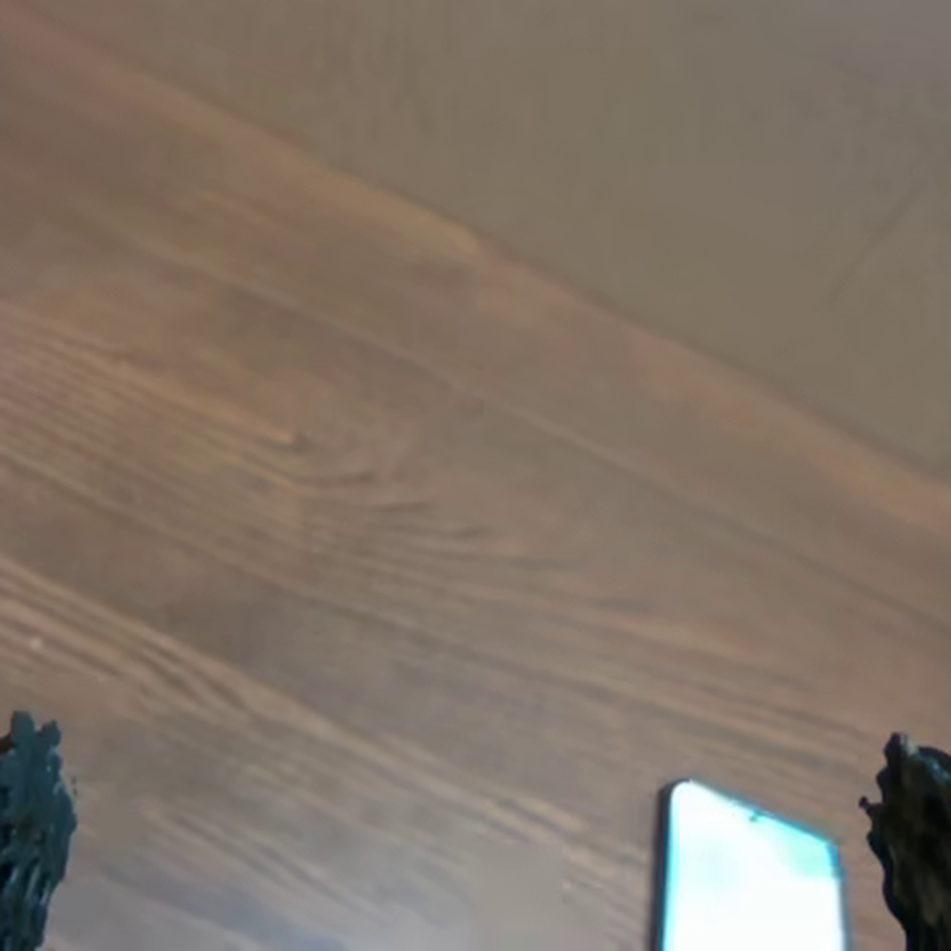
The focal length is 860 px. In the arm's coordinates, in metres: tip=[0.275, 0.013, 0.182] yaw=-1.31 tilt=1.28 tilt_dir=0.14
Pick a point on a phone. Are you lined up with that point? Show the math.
Phone: at (751, 873)
Where the gripper would land, going straight down: below the picture
Error right in the picture ≈ 0.191 m
Error up in the picture ≈ 0.084 m
Picture right, in the arm's axes = (cos(yaw), sin(yaw)) = (cos(-1.31), sin(-1.31)) = (0.258, -0.966)
Picture up, in the arm's axes = (-sin(yaw), cos(yaw)) = (0.966, 0.258)
Move = error right · picture right + error up · picture up = 0.191 · (0.258, -0.966) + 0.084 · (0.966, 0.258) = (0.130, -0.163) m
New position = tip + move = (0.275, 0.013) + (0.130, -0.163) = (0.405, -0.150) m
Distance to move = √(0.130² + (-0.163)²) = 0.208 m
Lined up (within 0.02 m)? 0.208 ≥ 0.02, so no
